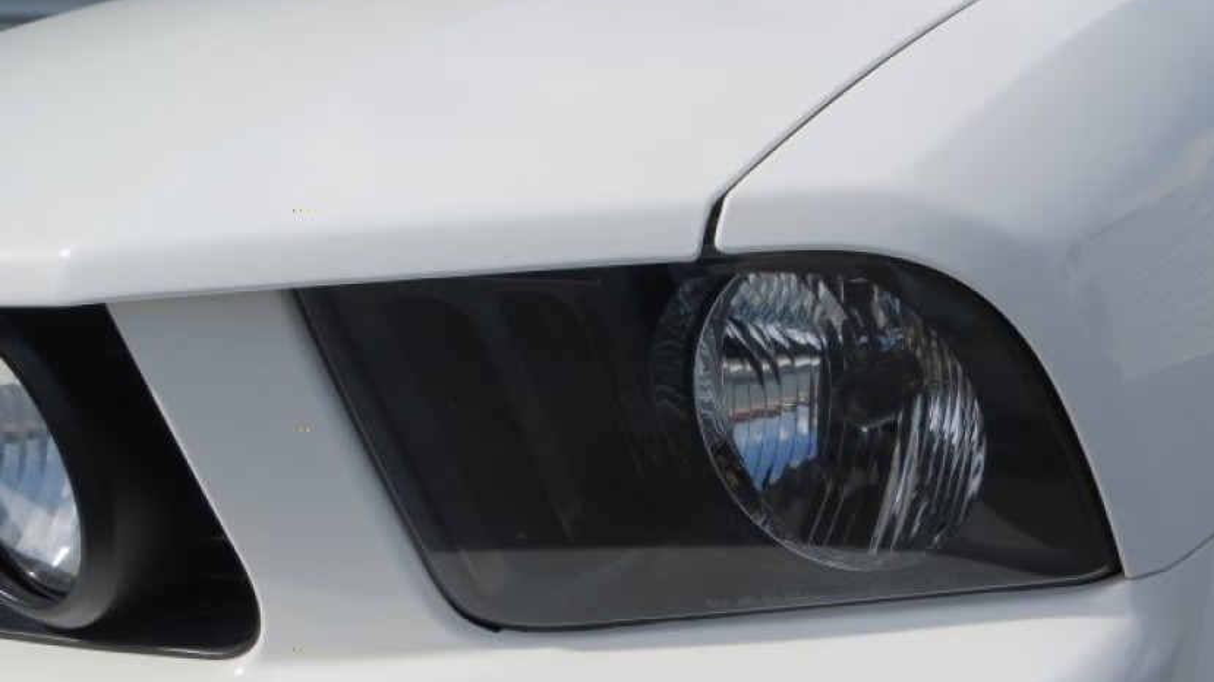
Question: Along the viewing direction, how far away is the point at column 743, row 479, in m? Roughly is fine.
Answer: 1.15

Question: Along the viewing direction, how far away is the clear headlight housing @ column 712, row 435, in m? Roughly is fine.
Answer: 1.15

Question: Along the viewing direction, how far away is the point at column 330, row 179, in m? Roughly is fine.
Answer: 1.11

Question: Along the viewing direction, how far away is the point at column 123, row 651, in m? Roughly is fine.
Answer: 1.18

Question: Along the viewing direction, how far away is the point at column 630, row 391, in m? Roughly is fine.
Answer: 1.15

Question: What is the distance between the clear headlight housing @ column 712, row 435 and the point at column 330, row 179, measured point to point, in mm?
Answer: 230

